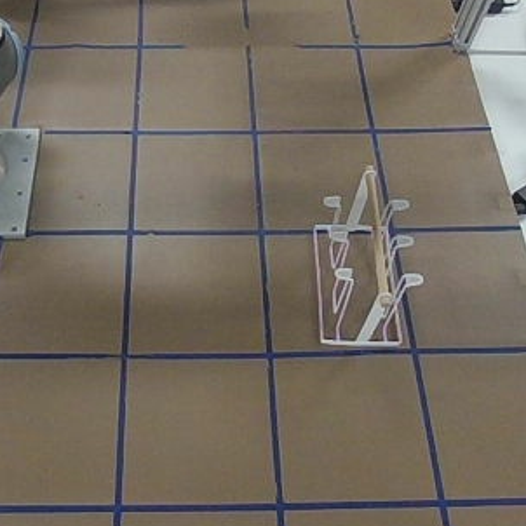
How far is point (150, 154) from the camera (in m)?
1.271
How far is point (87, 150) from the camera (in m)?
1.274
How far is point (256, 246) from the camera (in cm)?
116.3
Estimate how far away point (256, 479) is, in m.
0.964
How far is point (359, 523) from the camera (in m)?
0.933
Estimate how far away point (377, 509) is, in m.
0.942
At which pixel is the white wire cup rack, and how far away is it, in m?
(361, 286), 1.118 m
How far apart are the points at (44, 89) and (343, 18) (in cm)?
69.2
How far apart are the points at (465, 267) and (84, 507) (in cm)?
76.1
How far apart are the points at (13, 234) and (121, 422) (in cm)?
40.9
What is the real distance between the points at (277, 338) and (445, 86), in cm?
69.1
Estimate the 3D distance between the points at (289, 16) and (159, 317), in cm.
80.1
